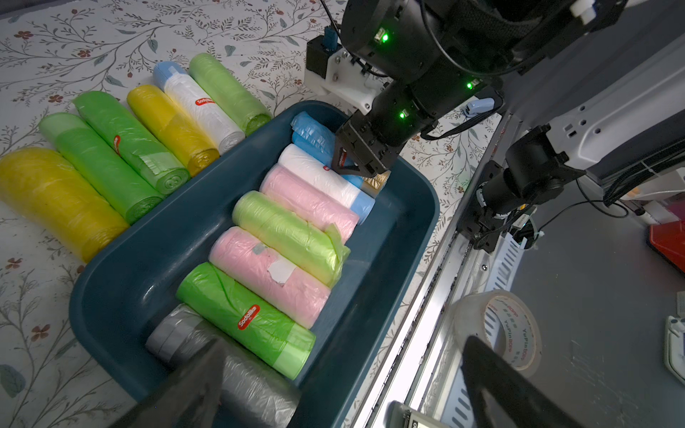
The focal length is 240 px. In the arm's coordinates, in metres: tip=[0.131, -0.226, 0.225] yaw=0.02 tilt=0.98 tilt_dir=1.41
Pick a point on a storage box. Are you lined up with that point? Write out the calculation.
Storage box: pixel (167, 237)
Going straight down, the gripper lands at: (299, 349)
Offset right in the picture ≈ -0.146 m
Offset up in the picture ≈ 0.099 m
Picture right, in the arm's axes = (cos(yaw), sin(yaw)) = (cos(0.02), sin(0.02)) = (1.000, 0.020)
Picture up, in the arm's axes = (-sin(yaw), cos(yaw)) = (-0.020, 1.000)
Move = offset right × picture right + offset up × picture up = -0.146 × (1.000, 0.020) + 0.099 × (-0.020, 1.000) = (-0.148, 0.096) m
New position = tip + move = (0.131, -0.226) + (-0.148, 0.096) = (-0.017, -0.130) m
Distance to move = √((-0.148)² + 0.096²) = 0.176 m
Lined up (within 0.02 m)? 0.176 ≥ 0.02, so no
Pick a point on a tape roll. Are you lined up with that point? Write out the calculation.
Tape roll: pixel (496, 329)
Going straight down, the gripper lands at: (299, 349)
Offset right in the picture ≈ 0.289 m
Offset up in the picture ≈ 0.022 m
Picture right, in the arm's axes = (cos(yaw), sin(yaw)) = (cos(0.02), sin(0.02)) = (1.000, 0.020)
Picture up, in the arm's axes = (-sin(yaw), cos(yaw)) = (-0.020, 1.000)
Move = offset right × picture right + offset up × picture up = 0.289 × (1.000, 0.020) + 0.022 × (-0.020, 1.000) = (0.289, 0.028) m
New position = tip + move = (0.131, -0.226) + (0.289, 0.028) = (0.420, -0.198) m
Distance to move = √(0.289² + 0.028²) = 0.290 m
Lined up (within 0.02 m)? 0.290 ≥ 0.02, so no
